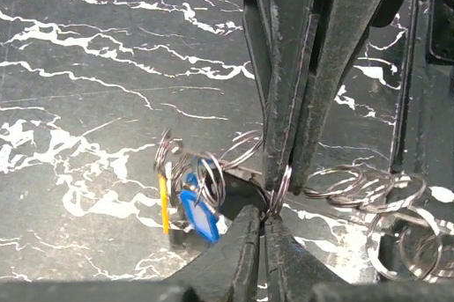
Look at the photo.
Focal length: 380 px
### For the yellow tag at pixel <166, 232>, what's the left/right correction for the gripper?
Left: 64 millimeters.

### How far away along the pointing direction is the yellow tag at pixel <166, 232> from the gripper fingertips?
Roughly 47 millimeters.

